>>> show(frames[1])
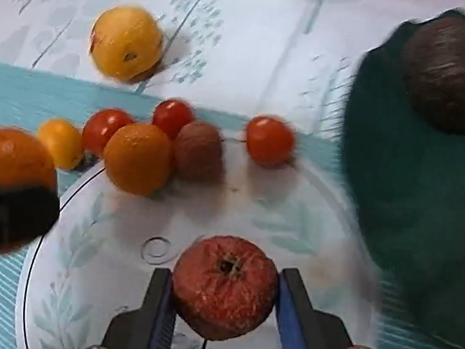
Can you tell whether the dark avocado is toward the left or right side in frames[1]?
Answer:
right
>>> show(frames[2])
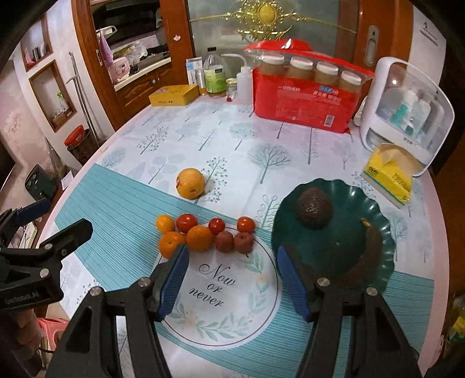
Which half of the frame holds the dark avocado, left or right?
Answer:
right
